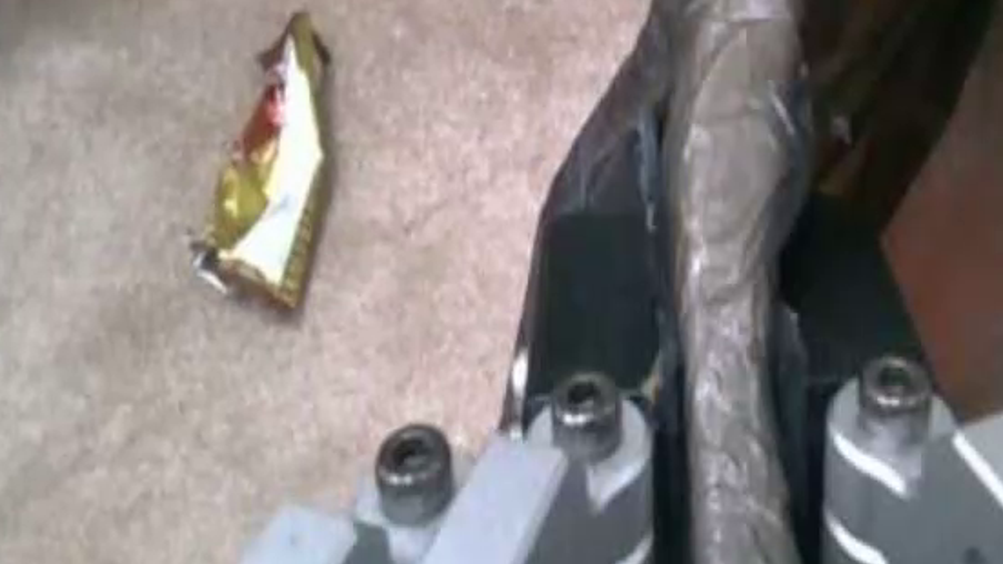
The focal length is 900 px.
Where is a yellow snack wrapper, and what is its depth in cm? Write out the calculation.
Location: (261, 241)
Endpoints: (241, 291), (317, 37)
Span in the image = sqrt((317 - 241)^2 + (291 - 37)^2) = 265 px
Physical span: about 18.0 cm
Depth = focal length * physical span / span in the image = 900 * 18.0 / 265 = 61.1 cm
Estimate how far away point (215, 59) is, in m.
0.72
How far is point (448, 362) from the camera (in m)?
0.57
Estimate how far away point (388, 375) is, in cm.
56.4
